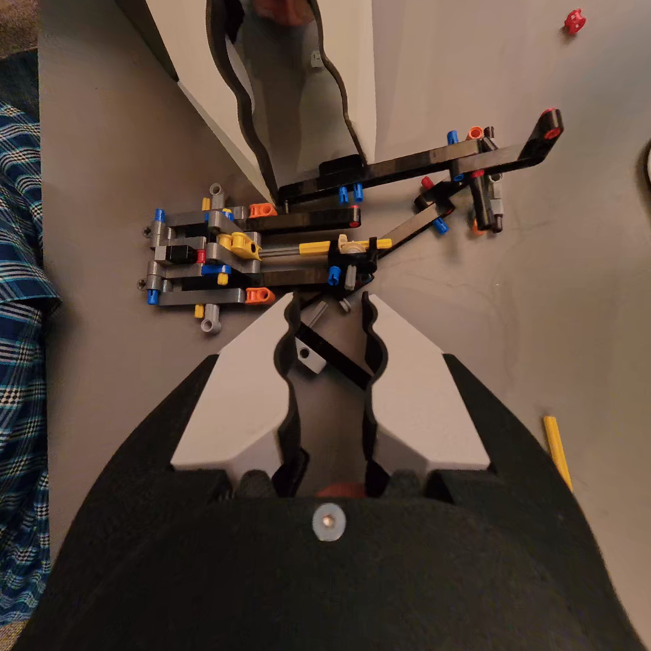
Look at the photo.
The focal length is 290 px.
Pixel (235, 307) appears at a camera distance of 168 millimeters.
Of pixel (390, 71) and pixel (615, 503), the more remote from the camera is pixel (390, 71).
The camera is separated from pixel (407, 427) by 70 millimeters.
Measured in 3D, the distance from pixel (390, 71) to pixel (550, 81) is 89 millimeters.
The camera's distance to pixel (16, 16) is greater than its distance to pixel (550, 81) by 1057 millimeters.
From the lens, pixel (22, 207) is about 200 millimeters away.
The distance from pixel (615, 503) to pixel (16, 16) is 2241 millimeters.
